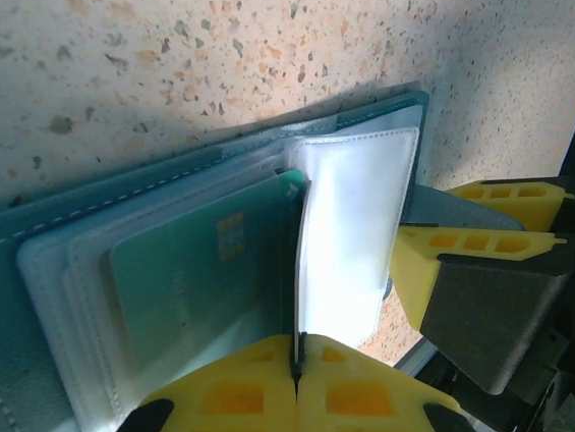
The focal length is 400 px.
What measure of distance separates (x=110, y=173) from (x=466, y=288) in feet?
0.37

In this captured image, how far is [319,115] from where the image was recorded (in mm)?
120

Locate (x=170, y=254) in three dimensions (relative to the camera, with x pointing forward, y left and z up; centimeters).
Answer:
(8.9, 2.6, -0.8)

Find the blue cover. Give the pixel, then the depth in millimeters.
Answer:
[7,274], 70 millimeters

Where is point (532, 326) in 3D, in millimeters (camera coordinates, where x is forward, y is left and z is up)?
(124, -78, -35)

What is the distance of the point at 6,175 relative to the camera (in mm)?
68

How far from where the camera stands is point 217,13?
85 millimetres

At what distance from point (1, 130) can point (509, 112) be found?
0.28 meters

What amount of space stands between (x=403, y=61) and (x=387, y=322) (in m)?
0.15

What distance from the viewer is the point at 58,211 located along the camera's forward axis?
0.07 meters

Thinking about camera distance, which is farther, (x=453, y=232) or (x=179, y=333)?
(x=453, y=232)

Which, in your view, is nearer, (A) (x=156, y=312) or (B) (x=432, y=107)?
(A) (x=156, y=312)

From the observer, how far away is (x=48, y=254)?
71mm

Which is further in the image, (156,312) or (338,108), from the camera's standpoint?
(338,108)

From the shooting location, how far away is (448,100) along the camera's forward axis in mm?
182

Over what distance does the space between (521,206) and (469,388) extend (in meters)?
0.25

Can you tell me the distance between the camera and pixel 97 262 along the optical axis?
0.08m

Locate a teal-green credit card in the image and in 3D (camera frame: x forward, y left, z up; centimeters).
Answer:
[196, 274], at (9.6, 2.2, -1.4)

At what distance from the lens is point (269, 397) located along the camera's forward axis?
65 millimetres
